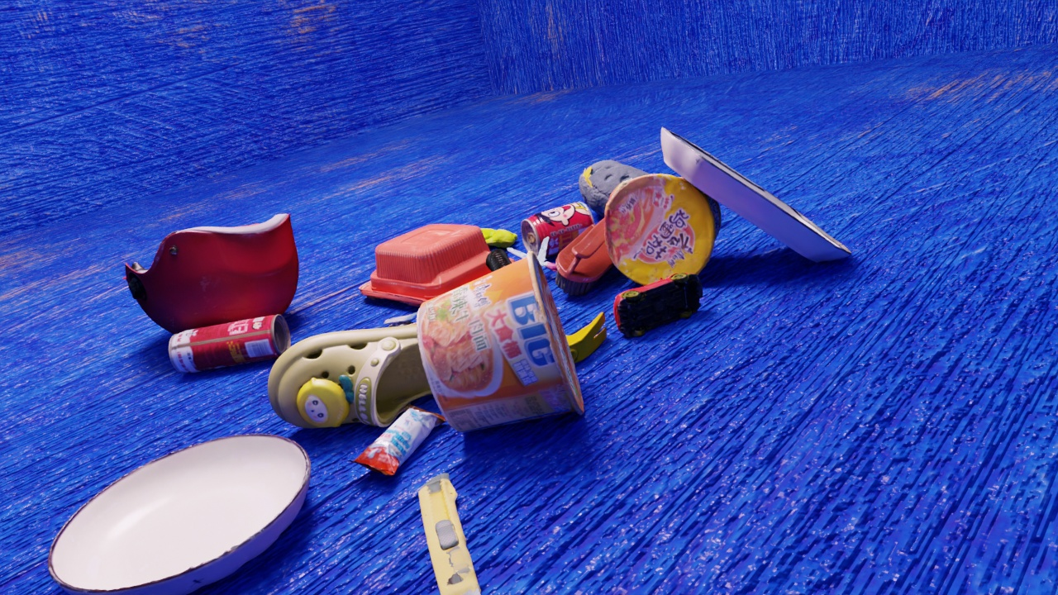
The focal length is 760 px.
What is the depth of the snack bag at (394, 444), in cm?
66.5
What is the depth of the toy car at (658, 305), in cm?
81.7
